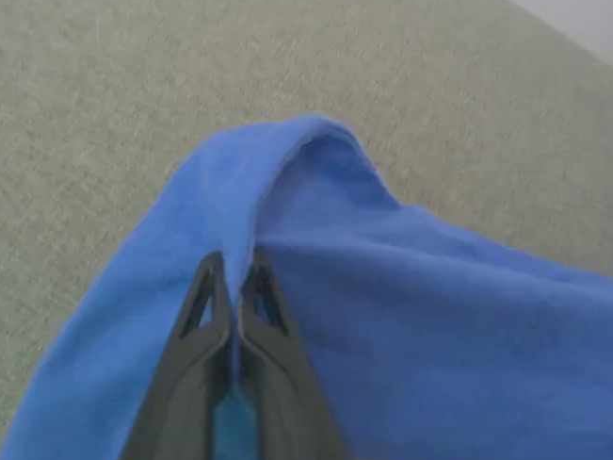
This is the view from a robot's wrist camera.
<question>Which one is closer up, pixel x=88, y=61 or pixel x=583, y=158?</question>
<answer>pixel x=88, y=61</answer>
<question>Which one is closer up, pixel x=28, y=99 or pixel x=477, y=32?</question>
<answer>pixel x=28, y=99</answer>
<question>Which one is closer up, pixel x=448, y=185 or pixel x=540, y=441?</question>
<answer>pixel x=540, y=441</answer>
<question>Estimate the distance between the camera and pixel x=115, y=156.</question>
<answer>18.5 cm</answer>
<question>What distance separates pixel x=540, y=441 from pixel x=88, y=61?</question>
<answer>23.4 cm</answer>
